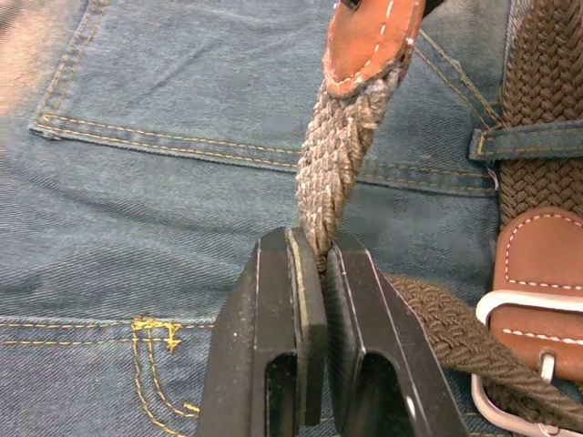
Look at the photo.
Between pixel (134, 41) and pixel (26, 386), the more distant from the lens is pixel (134, 41).
Checking pixel (530, 176) against pixel (49, 25), the one with less depth is pixel (530, 176).
Depth comparison of pixel (494, 357) and pixel (432, 172): the farther is pixel (432, 172).
From the look of it, pixel (567, 19) is 14 centimeters from the camera.
